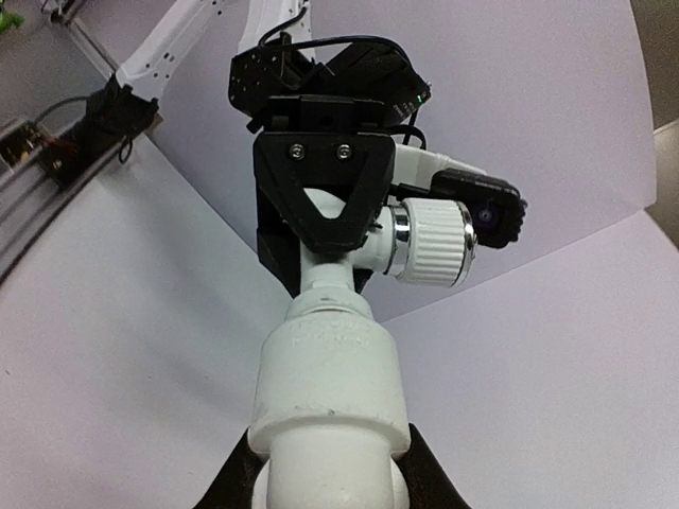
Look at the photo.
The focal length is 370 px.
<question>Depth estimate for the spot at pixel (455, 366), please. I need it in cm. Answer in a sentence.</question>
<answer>The range from the camera to the spot at pixel (455, 366) is 78.5 centimeters.</answer>
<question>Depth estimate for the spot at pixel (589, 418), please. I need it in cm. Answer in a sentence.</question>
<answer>The range from the camera to the spot at pixel (589, 418) is 52.4 centimeters.</answer>
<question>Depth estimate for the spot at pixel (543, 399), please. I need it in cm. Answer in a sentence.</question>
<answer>The range from the camera to the spot at pixel (543, 399) is 60.8 centimeters.</answer>
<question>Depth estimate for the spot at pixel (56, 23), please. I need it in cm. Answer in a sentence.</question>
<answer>The range from the camera to the spot at pixel (56, 23) is 45.9 centimeters.</answer>
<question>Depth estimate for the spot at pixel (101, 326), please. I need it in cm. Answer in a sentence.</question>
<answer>The range from the camera to the spot at pixel (101, 326) is 41.7 centimeters.</answer>
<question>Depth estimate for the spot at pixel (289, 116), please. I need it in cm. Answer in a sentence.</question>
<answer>The range from the camera to the spot at pixel (289, 116) is 17.8 centimeters.</answer>
